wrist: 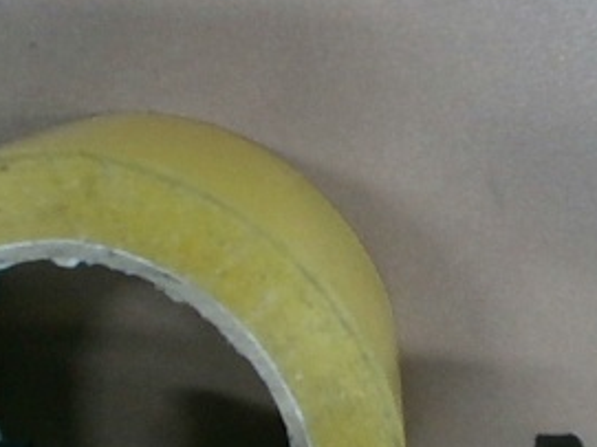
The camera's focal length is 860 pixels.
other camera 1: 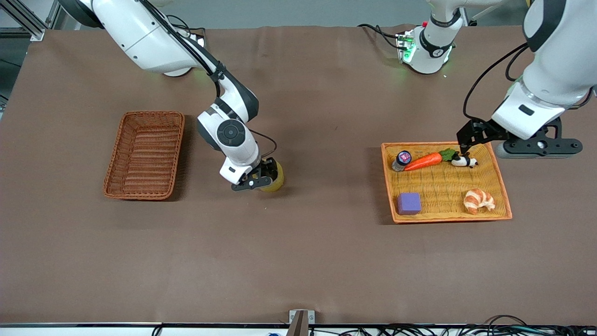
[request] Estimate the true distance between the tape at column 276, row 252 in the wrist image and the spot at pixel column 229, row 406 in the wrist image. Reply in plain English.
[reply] Going straight from the tape at column 276, row 252 in the wrist image to the spot at pixel column 229, row 406 in the wrist image covers 65 millimeters.
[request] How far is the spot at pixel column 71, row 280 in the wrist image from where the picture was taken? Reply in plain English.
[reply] The spot at pixel column 71, row 280 in the wrist image lies at roughly 177 millimeters from the camera.
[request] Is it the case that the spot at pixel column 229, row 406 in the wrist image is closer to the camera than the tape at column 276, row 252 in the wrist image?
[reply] No
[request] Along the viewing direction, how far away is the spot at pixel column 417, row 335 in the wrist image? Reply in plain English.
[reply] Judging by eye, the spot at pixel column 417, row 335 in the wrist image is 169 millimeters from the camera.
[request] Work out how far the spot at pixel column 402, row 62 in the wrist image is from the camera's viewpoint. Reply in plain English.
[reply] The depth at the spot at pixel column 402, row 62 in the wrist image is 156 millimeters.
